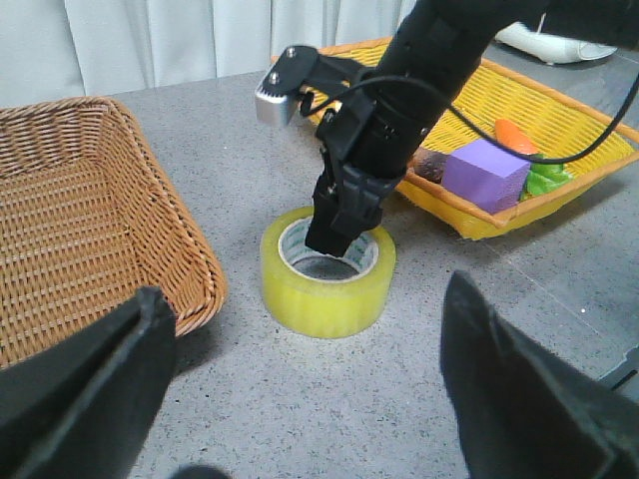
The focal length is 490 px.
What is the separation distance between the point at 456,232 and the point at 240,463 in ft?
0.994

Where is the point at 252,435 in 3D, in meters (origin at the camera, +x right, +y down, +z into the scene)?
(-0.045, 0.142, 0.321)

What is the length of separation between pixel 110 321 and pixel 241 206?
0.427 metres

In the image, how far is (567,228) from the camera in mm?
519

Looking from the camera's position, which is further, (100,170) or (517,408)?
(100,170)

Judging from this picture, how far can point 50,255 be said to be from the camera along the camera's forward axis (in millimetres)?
417

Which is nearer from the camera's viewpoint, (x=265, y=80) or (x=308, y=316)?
(x=265, y=80)

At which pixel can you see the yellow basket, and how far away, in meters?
(560, 129), 0.609 meters

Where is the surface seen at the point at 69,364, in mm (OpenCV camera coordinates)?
(-38, 23, 76)

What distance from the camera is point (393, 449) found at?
320mm

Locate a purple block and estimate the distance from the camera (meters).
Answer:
[484,174], 0.456 meters

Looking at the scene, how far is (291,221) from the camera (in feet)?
1.379

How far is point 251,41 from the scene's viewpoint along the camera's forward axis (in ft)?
2.479

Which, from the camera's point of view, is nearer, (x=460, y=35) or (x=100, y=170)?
(x=460, y=35)

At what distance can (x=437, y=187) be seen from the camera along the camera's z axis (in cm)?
44.4

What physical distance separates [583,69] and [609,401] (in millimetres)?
973

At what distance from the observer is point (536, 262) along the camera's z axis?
0.473 m

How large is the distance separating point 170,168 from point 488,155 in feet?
1.128

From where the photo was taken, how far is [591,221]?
0.531 meters
